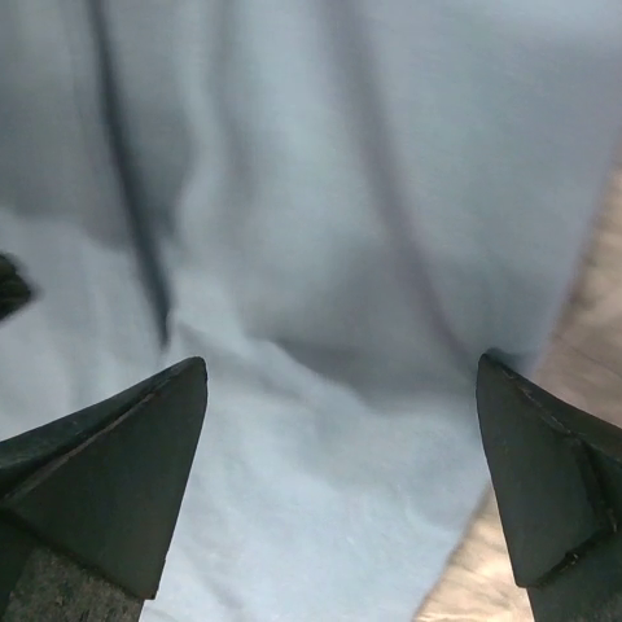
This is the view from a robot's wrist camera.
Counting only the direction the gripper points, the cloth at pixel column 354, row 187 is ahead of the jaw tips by 3.2 centimetres.
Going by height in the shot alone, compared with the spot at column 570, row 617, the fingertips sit higher.
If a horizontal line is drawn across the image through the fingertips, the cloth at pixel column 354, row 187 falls above it.
